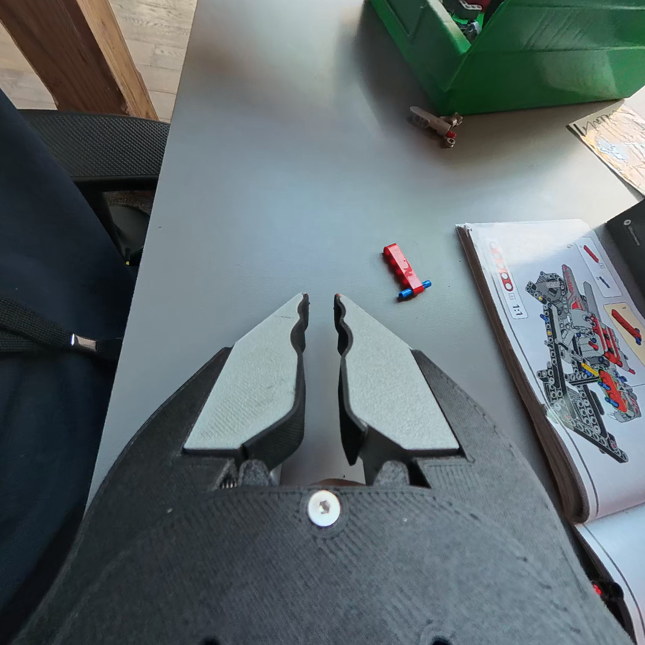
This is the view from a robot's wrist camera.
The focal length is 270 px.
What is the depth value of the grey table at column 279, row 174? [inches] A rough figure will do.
8
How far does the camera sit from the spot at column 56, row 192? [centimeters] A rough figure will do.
17
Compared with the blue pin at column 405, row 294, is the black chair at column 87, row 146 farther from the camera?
Yes.
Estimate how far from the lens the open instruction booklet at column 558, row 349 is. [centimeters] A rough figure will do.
18
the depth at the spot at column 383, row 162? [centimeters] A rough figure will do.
22
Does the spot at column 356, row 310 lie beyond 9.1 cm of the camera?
Yes.
